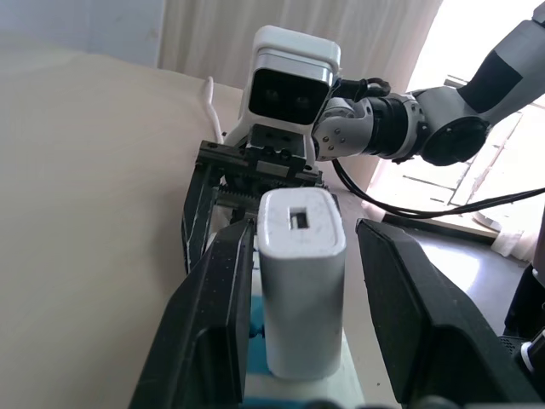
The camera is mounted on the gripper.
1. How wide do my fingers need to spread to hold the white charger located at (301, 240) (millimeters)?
22
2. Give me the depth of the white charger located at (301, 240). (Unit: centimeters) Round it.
9
